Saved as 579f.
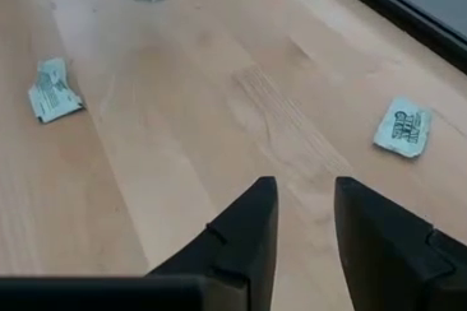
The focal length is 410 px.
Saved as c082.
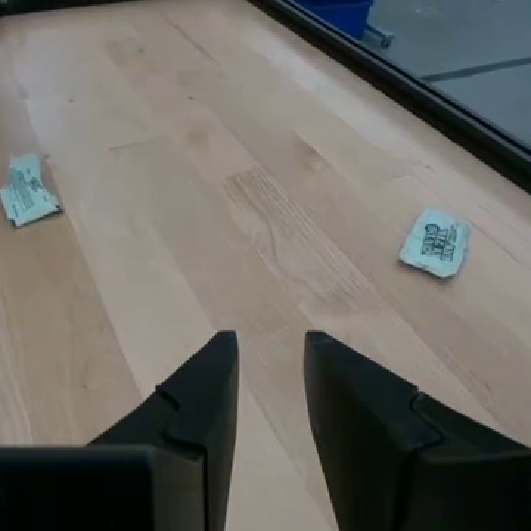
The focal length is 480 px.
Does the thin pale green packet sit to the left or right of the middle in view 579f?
Right.
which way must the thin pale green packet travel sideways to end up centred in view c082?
Left.
